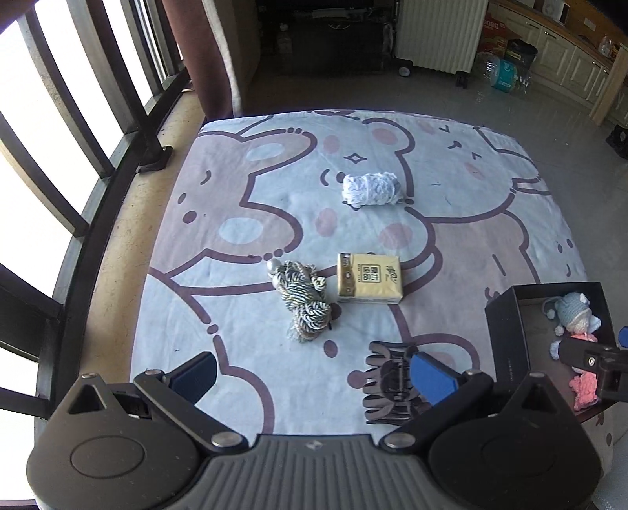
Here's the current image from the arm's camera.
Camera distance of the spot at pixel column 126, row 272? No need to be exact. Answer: 44 cm
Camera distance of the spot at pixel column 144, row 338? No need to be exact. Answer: 34 cm
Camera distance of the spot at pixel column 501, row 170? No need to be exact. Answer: 45 cm
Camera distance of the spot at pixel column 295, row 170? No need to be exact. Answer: 44 cm
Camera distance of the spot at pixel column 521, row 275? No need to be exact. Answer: 35 cm
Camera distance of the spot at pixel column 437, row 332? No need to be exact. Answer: 32 cm
